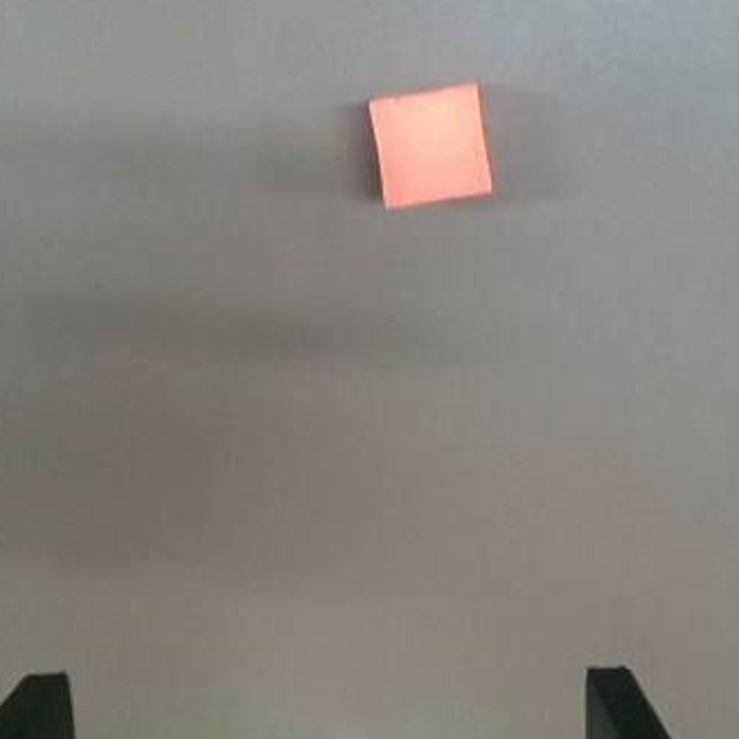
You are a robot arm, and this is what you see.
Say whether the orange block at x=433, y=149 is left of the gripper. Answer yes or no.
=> no
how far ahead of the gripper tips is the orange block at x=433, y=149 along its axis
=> 0.371m
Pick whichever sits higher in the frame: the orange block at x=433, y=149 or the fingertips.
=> the orange block at x=433, y=149
